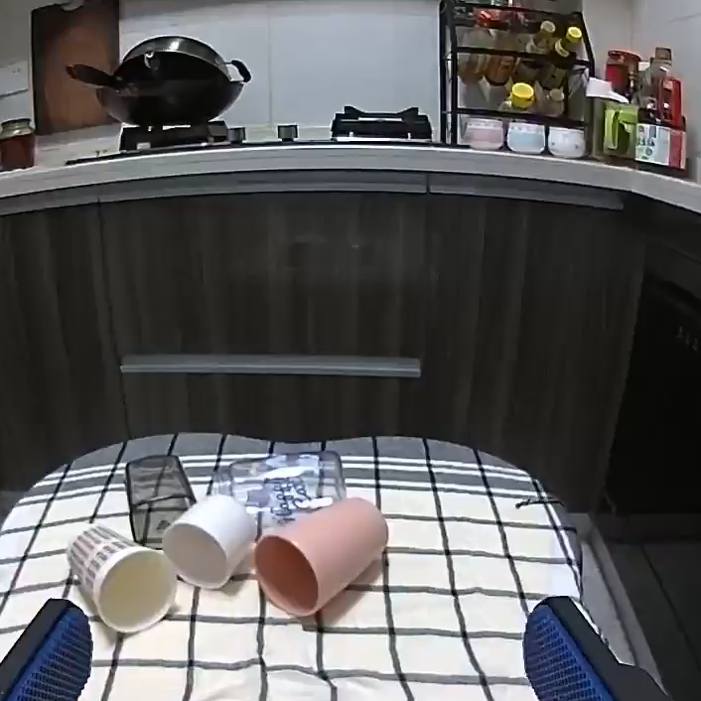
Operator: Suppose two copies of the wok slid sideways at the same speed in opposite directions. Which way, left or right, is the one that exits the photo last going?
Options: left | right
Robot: right
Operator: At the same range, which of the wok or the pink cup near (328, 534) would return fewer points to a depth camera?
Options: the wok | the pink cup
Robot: the pink cup
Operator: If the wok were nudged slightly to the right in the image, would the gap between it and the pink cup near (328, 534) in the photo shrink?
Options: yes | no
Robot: yes
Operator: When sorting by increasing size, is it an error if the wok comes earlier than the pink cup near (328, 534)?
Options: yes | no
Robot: yes
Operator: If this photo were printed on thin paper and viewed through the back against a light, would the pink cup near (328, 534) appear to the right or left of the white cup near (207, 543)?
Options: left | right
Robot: left
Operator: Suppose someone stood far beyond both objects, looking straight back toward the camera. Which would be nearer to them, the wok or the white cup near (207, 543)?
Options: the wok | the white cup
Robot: the wok
